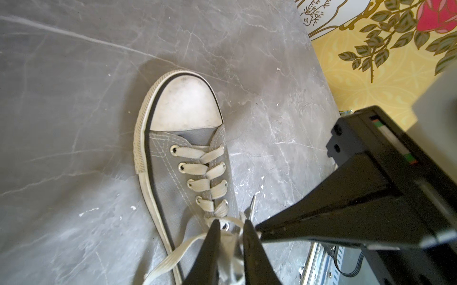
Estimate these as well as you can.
If the shoe seen at (163, 177) moves right, does it get farther from the gripper?
no
So in this frame, is the sneaker seen at (187, 160) off to the right or the left of the gripper?
left
Is it true that advancing the gripper 1.9cm would make its fingertips overshoot the shoe seen at (163, 177)?
no
